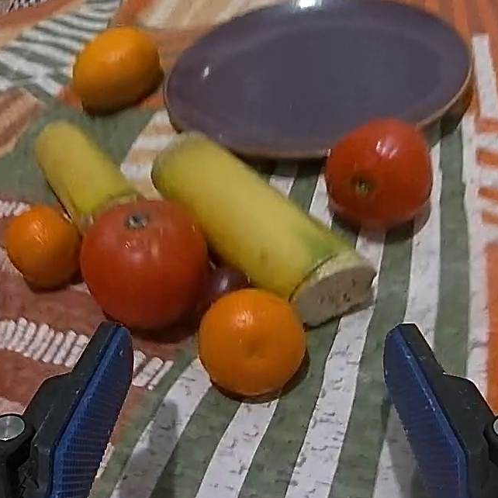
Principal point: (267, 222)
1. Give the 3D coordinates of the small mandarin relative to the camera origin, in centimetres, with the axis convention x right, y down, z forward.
-0.1, 3.7, 14.2
